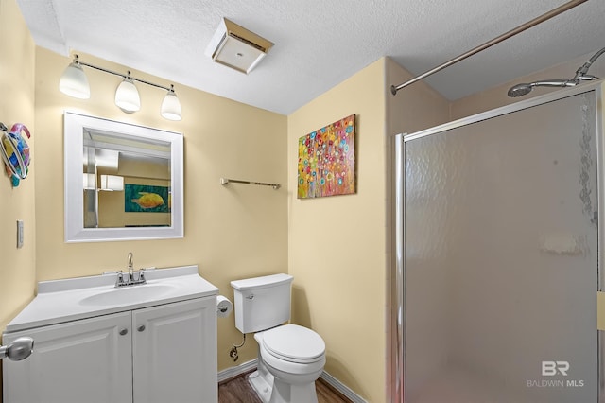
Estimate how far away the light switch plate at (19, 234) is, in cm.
109.1
